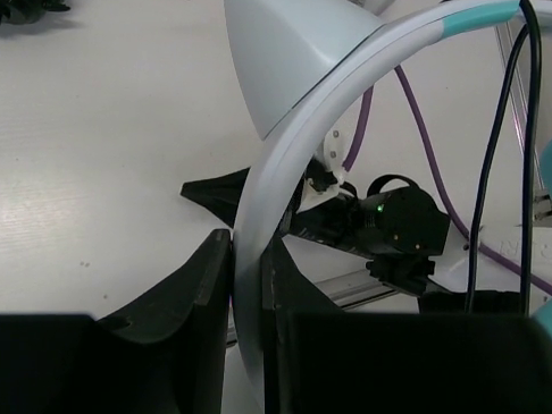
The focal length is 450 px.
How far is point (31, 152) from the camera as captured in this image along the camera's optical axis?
444 mm

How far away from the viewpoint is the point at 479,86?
0.737m

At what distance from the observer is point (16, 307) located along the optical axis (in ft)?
1.411

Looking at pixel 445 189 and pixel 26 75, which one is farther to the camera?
pixel 445 189

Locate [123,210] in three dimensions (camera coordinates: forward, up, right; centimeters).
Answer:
(48.0, -0.4, -16.6)

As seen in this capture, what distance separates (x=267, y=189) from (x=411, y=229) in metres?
0.279

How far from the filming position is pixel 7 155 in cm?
43.5

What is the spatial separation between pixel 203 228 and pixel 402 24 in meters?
0.425

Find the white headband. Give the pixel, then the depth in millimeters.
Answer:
[287,158], 118 millimeters

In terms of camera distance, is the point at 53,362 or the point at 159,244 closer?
the point at 53,362

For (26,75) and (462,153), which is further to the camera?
(462,153)

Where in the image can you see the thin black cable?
(491, 143)

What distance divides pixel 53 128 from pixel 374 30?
42.6cm

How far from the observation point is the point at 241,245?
0.416 feet

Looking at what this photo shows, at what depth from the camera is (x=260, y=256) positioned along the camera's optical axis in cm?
12.7

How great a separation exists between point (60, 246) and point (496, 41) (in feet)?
2.478

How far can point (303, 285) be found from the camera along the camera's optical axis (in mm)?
99

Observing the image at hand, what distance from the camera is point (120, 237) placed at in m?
0.477

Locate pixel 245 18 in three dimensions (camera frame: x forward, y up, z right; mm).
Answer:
(126, 54, -9)
